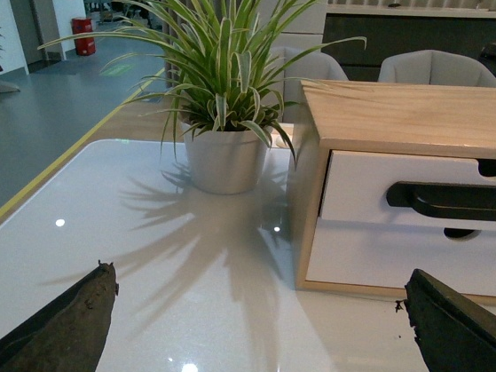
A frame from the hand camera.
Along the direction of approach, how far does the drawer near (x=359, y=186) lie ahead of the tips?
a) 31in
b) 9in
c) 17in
b
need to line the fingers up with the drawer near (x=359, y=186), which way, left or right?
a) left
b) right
b
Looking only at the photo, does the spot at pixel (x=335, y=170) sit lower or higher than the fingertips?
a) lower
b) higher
b
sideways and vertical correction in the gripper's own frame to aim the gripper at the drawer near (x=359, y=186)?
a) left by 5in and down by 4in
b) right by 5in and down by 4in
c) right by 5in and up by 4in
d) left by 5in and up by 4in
b
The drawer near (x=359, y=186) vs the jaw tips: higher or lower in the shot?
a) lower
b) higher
b
